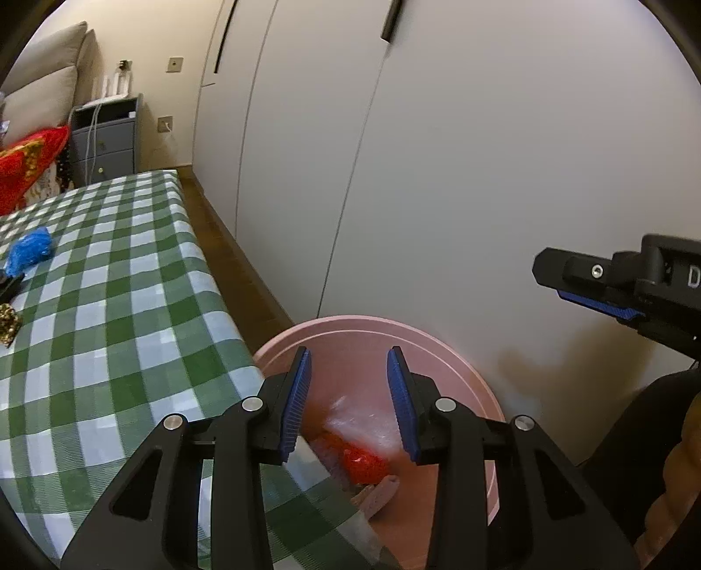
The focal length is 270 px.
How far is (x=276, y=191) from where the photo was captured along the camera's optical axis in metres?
0.503

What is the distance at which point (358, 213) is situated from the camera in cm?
34.6

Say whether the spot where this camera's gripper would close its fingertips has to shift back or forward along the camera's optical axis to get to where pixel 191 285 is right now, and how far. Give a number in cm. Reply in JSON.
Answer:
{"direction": "forward", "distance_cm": 7.8}

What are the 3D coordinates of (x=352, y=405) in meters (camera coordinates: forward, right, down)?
(0.339, 0.003, 0.161)

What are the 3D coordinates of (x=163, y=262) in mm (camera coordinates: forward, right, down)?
(223, -189, -23)

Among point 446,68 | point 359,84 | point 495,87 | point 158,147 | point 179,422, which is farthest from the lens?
point 158,147

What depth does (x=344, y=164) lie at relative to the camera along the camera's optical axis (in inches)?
13.49

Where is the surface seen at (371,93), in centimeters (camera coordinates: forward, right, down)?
(27.3, 2.6, -23.9)

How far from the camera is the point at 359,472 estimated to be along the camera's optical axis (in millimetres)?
300

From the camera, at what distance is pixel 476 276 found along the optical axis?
0.796 ft

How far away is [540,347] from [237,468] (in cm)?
25.6

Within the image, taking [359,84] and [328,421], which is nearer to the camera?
[359,84]

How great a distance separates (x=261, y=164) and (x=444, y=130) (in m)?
0.441

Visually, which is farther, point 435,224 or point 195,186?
point 195,186

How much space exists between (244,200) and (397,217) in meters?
0.505

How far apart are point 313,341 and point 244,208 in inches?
20.83

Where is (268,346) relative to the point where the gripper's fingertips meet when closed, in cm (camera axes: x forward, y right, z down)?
(9.2, -7.1, 1.8)

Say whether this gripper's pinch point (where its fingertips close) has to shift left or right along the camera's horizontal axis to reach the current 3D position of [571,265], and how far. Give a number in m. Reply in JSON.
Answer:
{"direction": "right", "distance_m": 0.091}

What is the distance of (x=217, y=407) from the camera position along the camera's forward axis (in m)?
0.137

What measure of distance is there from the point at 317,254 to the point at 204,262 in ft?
0.706

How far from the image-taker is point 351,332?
0.940ft

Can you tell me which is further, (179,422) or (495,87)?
(495,87)

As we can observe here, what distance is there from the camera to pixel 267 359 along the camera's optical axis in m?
0.221

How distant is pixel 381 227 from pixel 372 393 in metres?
0.209

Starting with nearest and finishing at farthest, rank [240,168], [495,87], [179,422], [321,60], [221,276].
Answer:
[179,422]
[495,87]
[321,60]
[240,168]
[221,276]

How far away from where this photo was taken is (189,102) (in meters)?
1.006

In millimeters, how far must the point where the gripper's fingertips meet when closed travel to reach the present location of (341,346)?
162
